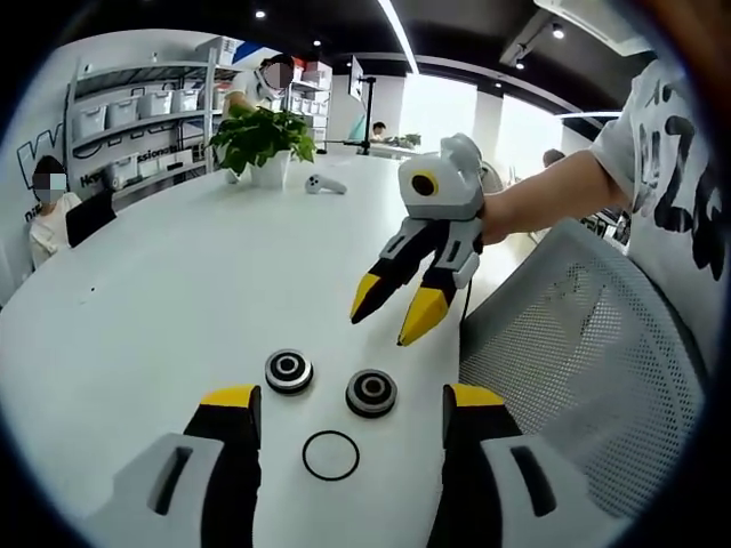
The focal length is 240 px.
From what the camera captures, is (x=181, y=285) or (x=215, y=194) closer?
(x=181, y=285)

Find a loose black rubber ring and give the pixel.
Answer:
[332, 456]

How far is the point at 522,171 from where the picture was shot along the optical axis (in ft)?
13.050

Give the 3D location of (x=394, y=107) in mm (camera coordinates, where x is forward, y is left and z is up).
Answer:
(4263, -703, 3680)

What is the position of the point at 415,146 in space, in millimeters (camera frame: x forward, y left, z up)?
(3694, -921, 2282)

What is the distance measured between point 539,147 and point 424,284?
569.1cm

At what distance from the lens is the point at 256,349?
225mm

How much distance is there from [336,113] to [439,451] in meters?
5.791

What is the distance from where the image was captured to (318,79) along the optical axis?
10.019ft

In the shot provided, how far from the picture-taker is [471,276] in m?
0.191

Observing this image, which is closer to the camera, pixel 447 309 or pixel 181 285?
pixel 447 309

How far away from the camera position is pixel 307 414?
177mm

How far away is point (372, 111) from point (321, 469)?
575.1cm

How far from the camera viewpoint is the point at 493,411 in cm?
7.4

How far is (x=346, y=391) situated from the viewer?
193 mm

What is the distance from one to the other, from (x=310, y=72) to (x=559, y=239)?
4.573 meters

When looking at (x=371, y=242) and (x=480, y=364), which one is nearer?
(x=480, y=364)

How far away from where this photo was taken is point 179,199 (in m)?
0.640
